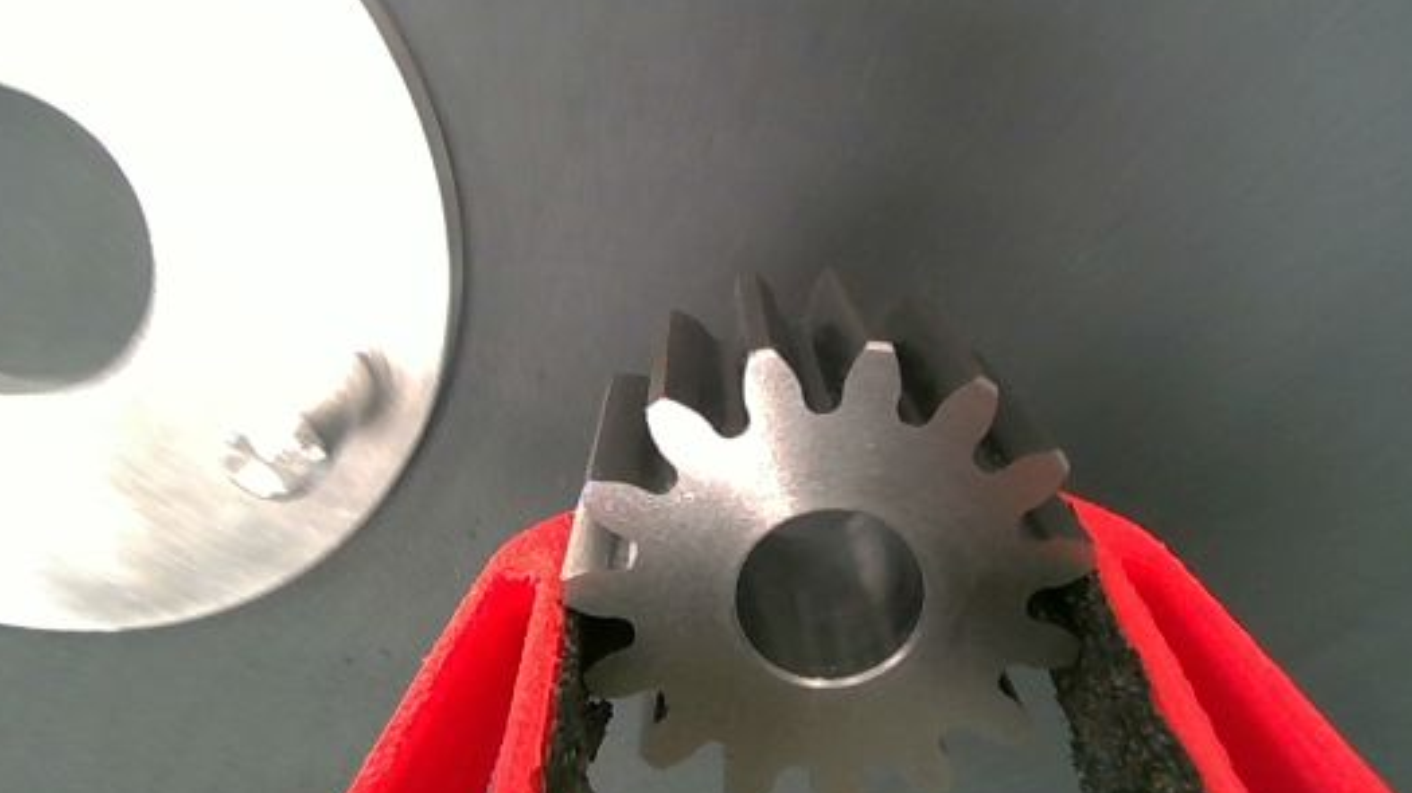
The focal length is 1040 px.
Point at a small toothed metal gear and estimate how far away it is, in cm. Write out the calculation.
Pixel: (805, 646)
Endpoints: (776, 782), (894, 312)
Apparent size = sqrt((894 - 776)^2 + (782 - 312)^2) = 485 px
Actual size ≈ 4.1 cm
Distance from the camera = focal length * actual size / apparent size = 1040 * 4.1 / 485 = 8.8 cm
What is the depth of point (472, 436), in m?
0.166
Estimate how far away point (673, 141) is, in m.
0.149
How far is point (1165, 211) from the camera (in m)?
0.153
